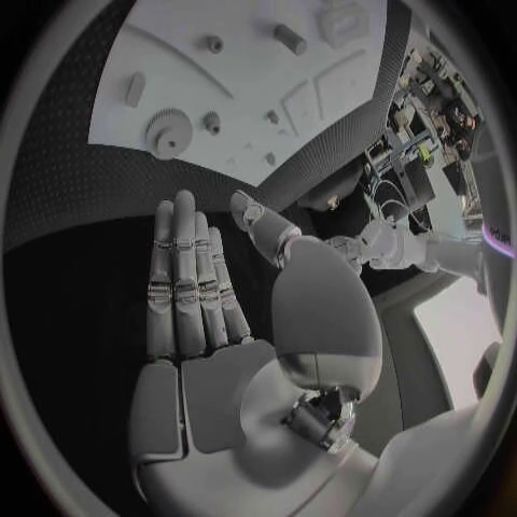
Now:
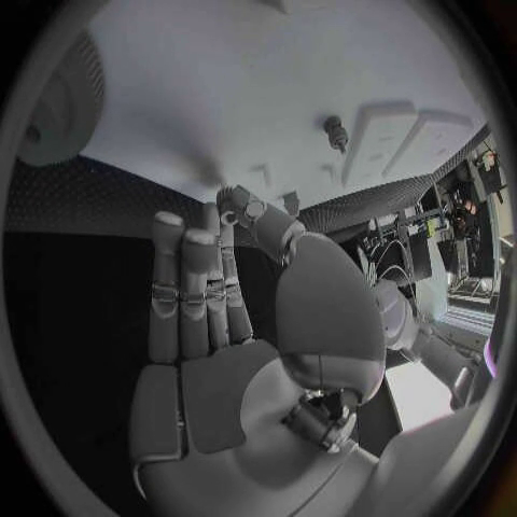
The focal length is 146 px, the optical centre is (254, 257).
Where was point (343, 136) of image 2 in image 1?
[275, 118]
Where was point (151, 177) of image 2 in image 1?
[200, 164]
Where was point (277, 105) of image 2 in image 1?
[245, 120]
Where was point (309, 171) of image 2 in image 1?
[273, 138]
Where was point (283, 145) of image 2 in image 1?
[254, 132]
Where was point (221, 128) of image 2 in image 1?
[228, 136]
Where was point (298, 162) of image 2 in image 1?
[264, 136]
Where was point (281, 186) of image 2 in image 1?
[261, 151]
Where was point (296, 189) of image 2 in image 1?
[272, 150]
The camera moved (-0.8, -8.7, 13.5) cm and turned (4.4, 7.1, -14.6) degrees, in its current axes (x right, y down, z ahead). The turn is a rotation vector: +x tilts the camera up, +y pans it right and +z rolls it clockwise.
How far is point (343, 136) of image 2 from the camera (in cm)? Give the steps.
In image 1: (275, 118)
Lens distortion: too large to triangulate
Estimated depth ~ 7.3 cm
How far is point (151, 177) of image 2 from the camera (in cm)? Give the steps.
In image 1: (200, 164)
Lens distortion: too large to triangulate
Estimated depth ~ 9.1 cm
